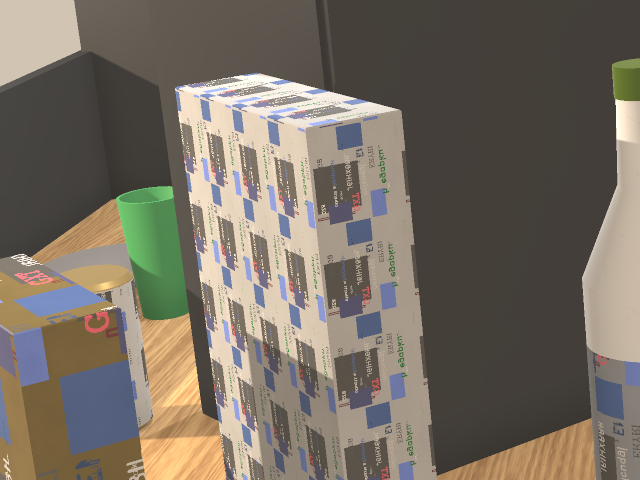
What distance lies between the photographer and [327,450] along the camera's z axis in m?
0.91

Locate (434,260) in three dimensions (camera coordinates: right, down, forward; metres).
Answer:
(0.076, 0.014, 1.101)

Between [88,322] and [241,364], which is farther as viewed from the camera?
[241,364]

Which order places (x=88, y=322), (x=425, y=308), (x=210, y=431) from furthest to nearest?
(x=210, y=431), (x=425, y=308), (x=88, y=322)

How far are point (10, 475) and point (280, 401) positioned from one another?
0.16 metres

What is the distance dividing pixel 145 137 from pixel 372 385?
1.19 metres

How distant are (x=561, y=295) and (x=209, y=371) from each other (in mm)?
281

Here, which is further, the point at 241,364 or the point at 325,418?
the point at 241,364

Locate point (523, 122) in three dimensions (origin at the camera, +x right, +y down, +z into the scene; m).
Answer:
(0.137, -0.079, 1.124)

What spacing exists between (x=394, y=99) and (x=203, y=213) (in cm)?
14.5

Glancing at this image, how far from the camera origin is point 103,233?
6.256 feet

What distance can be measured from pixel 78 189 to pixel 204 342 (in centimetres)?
74.7

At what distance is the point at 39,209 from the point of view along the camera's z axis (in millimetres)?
1864

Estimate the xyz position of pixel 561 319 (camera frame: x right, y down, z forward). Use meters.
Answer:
(0.170, 0.056, 1.171)

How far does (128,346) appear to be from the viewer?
125.5 cm

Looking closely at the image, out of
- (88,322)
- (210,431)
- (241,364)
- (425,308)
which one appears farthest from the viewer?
(210,431)

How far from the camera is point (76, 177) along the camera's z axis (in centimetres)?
197.0

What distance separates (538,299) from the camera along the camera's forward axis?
3.794 feet

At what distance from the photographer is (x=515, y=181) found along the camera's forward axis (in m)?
1.13

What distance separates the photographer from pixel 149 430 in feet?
4.18

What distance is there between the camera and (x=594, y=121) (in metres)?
1.16

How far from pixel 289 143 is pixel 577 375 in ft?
1.31

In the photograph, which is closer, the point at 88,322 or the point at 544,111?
the point at 88,322
